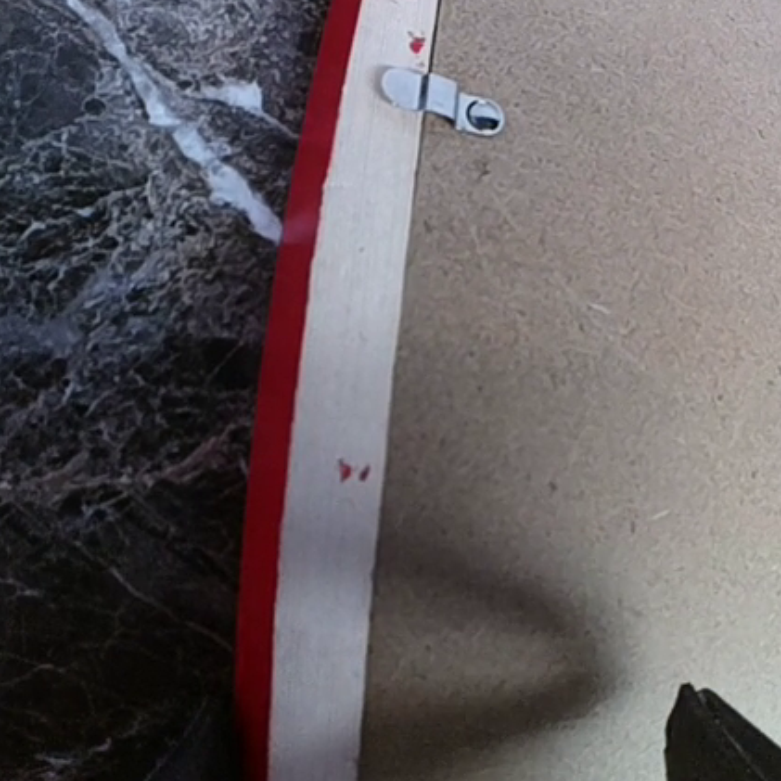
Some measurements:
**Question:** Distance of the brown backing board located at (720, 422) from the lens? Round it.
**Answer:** 13 centimeters.

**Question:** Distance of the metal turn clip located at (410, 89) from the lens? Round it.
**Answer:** 11 centimeters.

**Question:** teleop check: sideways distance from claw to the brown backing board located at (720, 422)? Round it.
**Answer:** Right: 6 centimeters.

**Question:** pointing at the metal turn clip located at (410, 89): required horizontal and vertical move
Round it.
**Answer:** Left: 1 centimeter and up: 9 centimeters.

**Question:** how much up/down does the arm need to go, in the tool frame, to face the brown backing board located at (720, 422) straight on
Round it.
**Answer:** Up: 3 centimeters.

